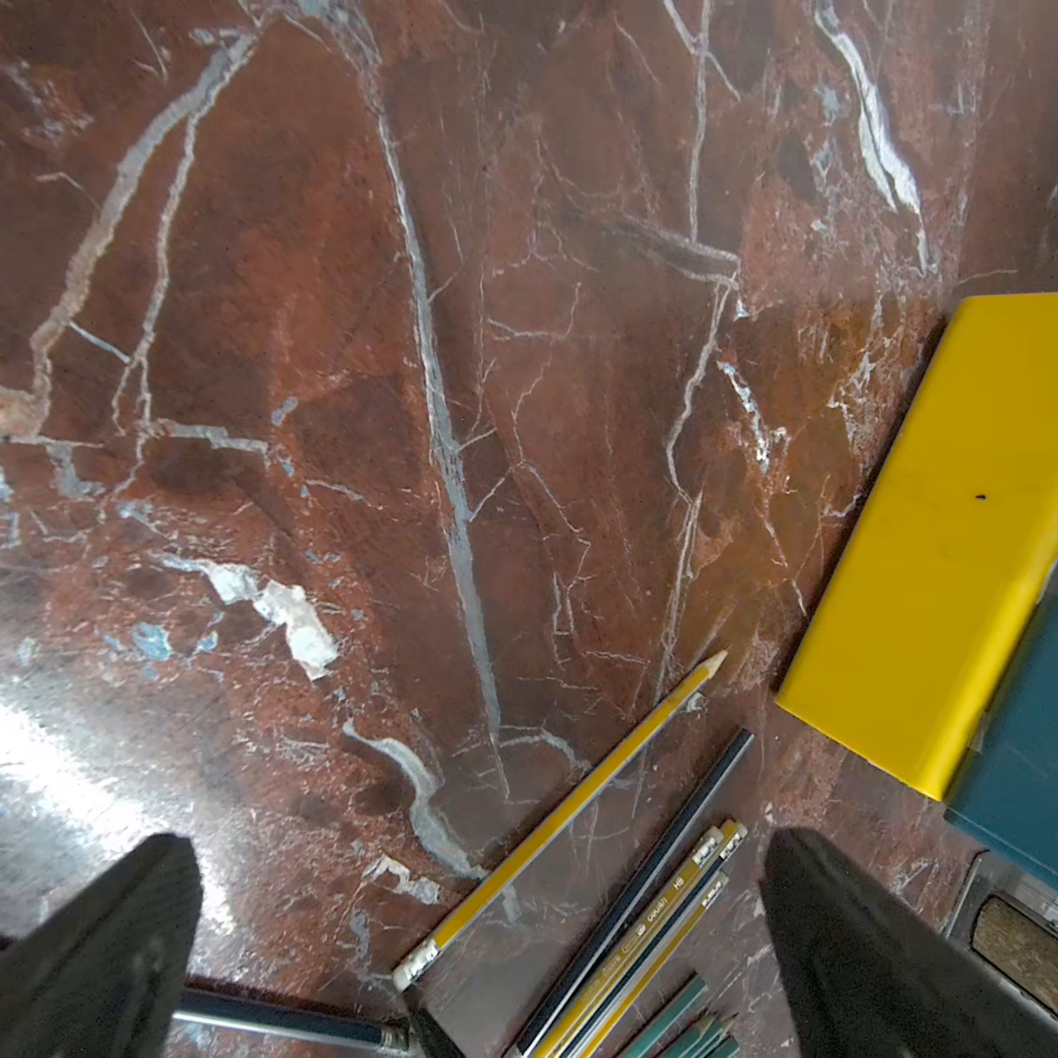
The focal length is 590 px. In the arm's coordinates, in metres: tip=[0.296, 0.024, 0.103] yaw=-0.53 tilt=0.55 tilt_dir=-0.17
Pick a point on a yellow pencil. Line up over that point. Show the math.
Yellow pencil: pixel (462, 916)
Where the gripper would land: (319, 630)
Error right in the picture ~ 0.044 m
Error up in the picture ~ -0.121 m
Picture right, in the arm's axes = (cos(yaw), sin(yaw)) = (cos(-0.53), sin(-0.53)) = (0.863, -0.506)
Picture up, in the arm's axes = (-sin(yaw), cos(yaw)) = (0.506, 0.863)
Move = error right * picture right + error up * picture up = 0.044 * (0.863, -0.506) + (-0.121) * (0.506, 0.863) = (-0.023, -0.127) m
Goal = tip + move = (0.296, 0.024) + (-0.023, -0.127) = (0.273, -0.103) m
Length of the move = sqrt((-0.023)**2 + (-0.127)**2) = 0.129 m
Lined up before the move (within 0.02 m)? 0.129 >= 0.02, so no
